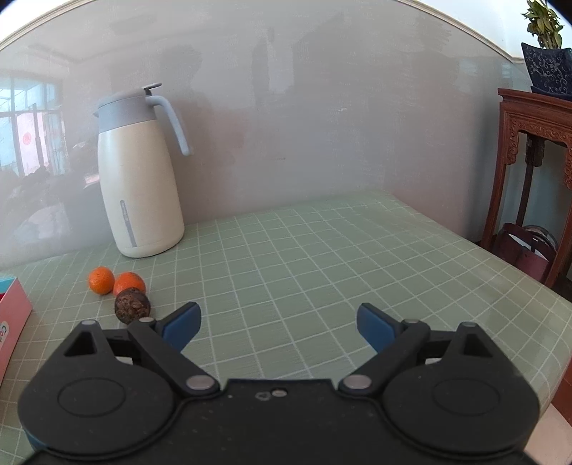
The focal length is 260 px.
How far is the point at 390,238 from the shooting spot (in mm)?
398

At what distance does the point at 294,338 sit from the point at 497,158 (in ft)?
2.583

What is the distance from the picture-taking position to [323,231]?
0.440 metres

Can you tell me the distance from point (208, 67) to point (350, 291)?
1.508ft

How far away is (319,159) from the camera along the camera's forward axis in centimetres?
55.2

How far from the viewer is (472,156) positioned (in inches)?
27.21

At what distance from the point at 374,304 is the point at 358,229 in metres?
0.191

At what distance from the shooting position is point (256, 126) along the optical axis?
0.489 m

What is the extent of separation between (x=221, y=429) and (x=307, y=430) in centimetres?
1.7

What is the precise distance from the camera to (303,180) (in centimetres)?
56.2

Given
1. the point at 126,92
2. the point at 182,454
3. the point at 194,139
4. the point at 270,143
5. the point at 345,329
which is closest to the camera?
the point at 182,454

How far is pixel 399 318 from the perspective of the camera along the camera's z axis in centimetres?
24.7

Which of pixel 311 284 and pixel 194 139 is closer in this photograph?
pixel 311 284

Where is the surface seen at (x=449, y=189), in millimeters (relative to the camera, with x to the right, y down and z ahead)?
(537, -169, 706)

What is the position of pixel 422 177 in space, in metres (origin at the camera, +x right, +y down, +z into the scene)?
(0.399, -0.184, 0.654)

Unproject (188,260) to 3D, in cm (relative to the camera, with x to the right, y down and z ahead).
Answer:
(-13.6, 2.6, 38.1)

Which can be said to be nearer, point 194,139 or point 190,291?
point 190,291

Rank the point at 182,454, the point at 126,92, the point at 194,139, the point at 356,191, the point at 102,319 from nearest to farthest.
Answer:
the point at 182,454
the point at 102,319
the point at 126,92
the point at 194,139
the point at 356,191

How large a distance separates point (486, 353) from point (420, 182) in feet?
2.333

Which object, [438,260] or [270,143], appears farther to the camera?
[270,143]

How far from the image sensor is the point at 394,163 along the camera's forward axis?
2.004ft

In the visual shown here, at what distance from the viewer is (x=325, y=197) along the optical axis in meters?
0.585

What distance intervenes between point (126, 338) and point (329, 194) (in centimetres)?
55.9
